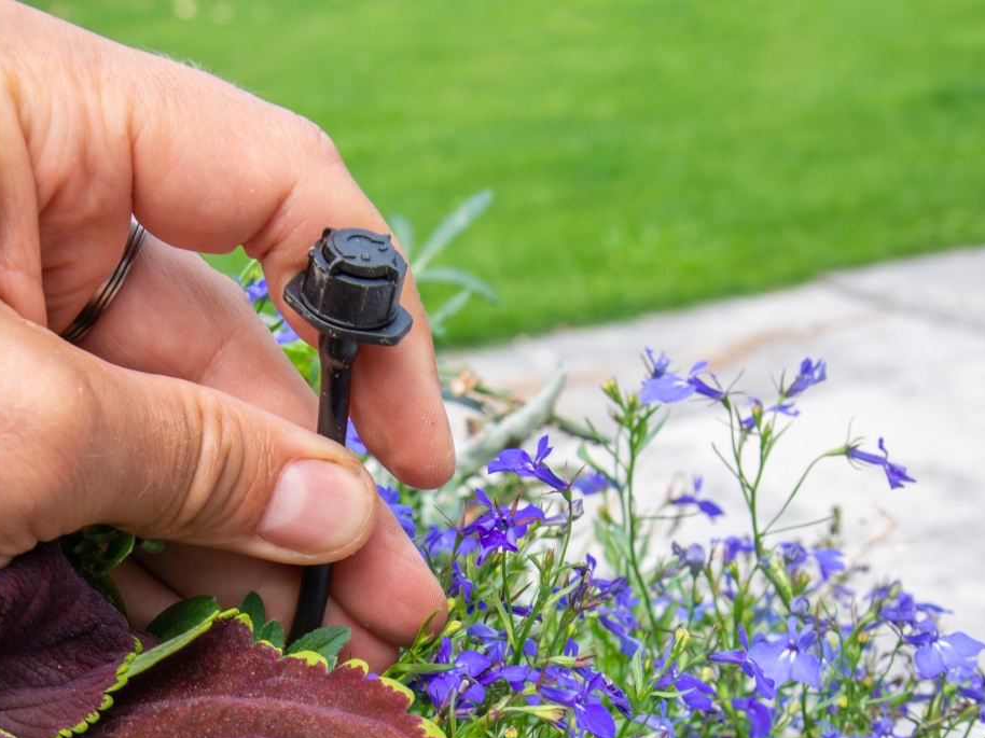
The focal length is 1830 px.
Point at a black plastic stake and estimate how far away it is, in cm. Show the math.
Pixel: (342, 324)
Endpoints: (303, 635), (358, 227)
Span in the image = sqrt((358 - 303)**2 + (635 - 227)**2) = 412 px
Actual span ~ 6.4 cm
Depth = focal length * actual span / span in the image = 1830 * 6.4 / 412 = 28.4 cm
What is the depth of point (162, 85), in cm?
31.4
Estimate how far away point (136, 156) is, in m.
0.32
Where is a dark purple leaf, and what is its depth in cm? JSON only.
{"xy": [29, 655], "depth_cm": 26.8}
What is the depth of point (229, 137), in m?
0.32
